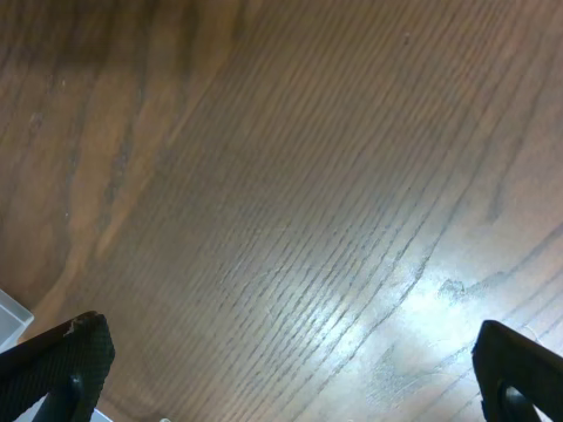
I want to know how far pixel column 553, row 39 is from the camera.
[1] 20 centimetres
[2] 6 centimetres
[3] 11 centimetres
-> 1
What's the depth to pixel column 474, row 252?
[1] 50 centimetres
[2] 23 centimetres
-> 2
Pixel column 243, row 290 and pixel column 446, row 373: distance?
[1] 15 centimetres
[2] 9 centimetres
-> 1
